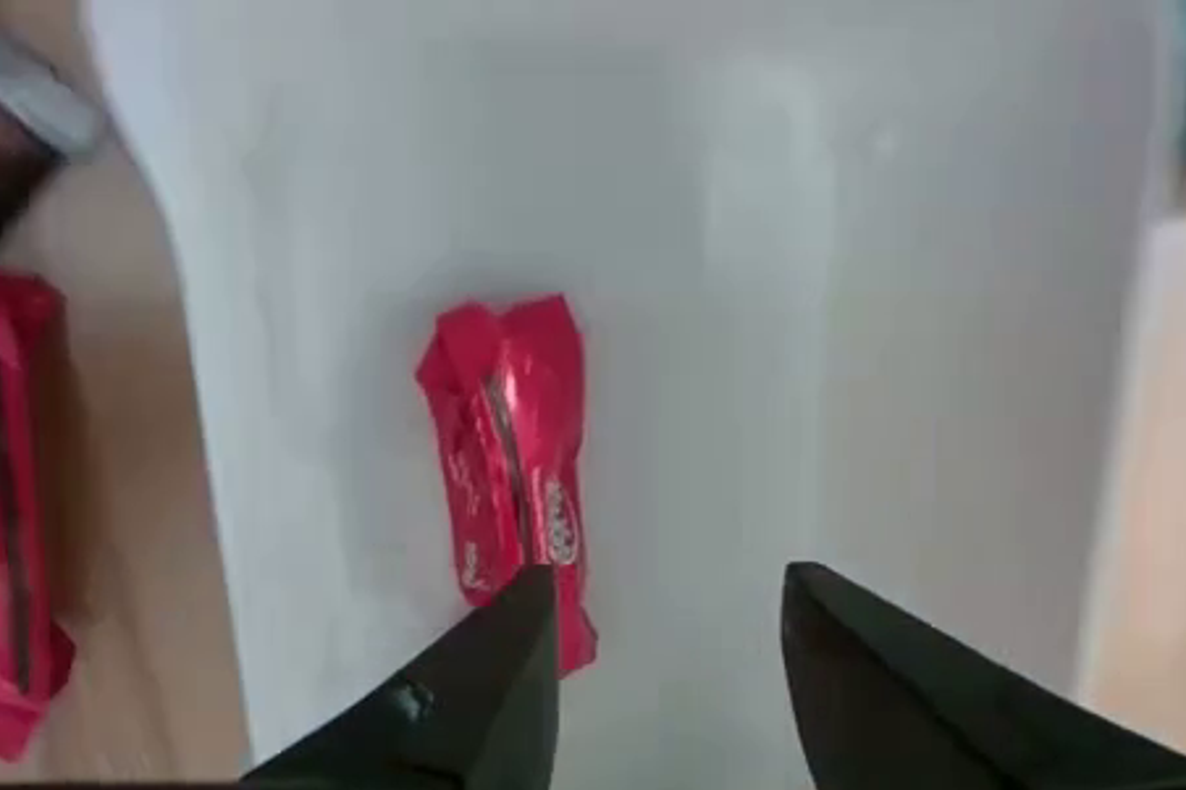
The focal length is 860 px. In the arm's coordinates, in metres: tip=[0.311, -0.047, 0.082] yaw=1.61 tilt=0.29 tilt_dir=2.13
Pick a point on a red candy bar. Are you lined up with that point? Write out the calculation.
Red candy bar: at (502, 376)
Spot straight below the gripper: (577, 483)
Offset right in the picture ≈ -0.015 m
Offset up in the picture ≈ 0.023 m
Picture right, in the arm's axes = (cos(yaw), sin(yaw)) = (cos(1.61), sin(1.61)) = (-0.039, 0.999)
Picture up, in the arm's axes = (-sin(yaw), cos(yaw)) = (-0.999, -0.039)
Move = offset right * picture right + offset up * picture up = -0.015 * (-0.039, 0.999) + 0.023 * (-0.999, -0.039) = (-0.022, -0.016) m
Goal = tip + move = (0.311, -0.047) + (-0.022, -0.016) = (0.289, -0.063) m
Distance to move = sqrt((-0.022)^2 + (-0.016)^2) = 0.027 m
Lined up (within 0.02 m)? 0.027 >= 0.02, so no
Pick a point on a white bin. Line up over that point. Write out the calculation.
White bin: at (830, 185)
Spot straight below the gripper: (577, 483)
Offset right in the picture ≈ 0.061 m
Offset up in the picture ≈ 0.061 m
Picture right, in the arm's axes = (cos(yaw), sin(yaw)) = (cos(1.61), sin(1.61)) = (-0.039, 0.999)
Picture up, in the arm's axes = (-sin(yaw), cos(yaw)) = (-0.999, -0.039)
Move = offset right * picture right + offset up * picture up = 0.061 * (-0.039, 0.999) + 0.061 * (-0.999, -0.039) = (-0.063, 0.059) m
Goal = tip + move = (0.311, -0.047) + (-0.063, 0.059) = (0.248, 0.012) m
Distance to move = sqrt((-0.063)^2 + 0.059^2) = 0.086 m
Lined up before the move (within 0.02 m)? 0.086 >= 0.02, so no
